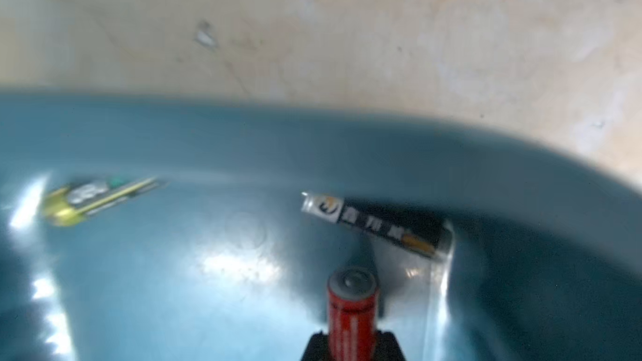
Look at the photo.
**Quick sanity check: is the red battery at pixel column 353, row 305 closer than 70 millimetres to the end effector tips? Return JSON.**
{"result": true}

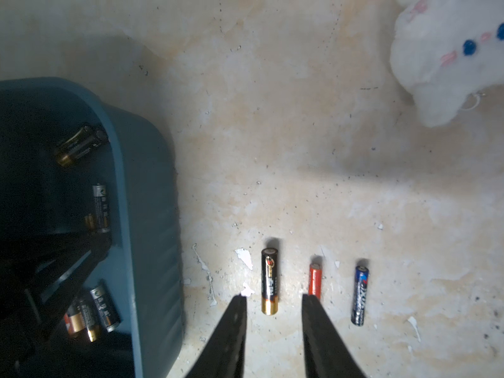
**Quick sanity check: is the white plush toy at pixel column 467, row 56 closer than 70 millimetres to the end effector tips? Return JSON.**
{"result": false}

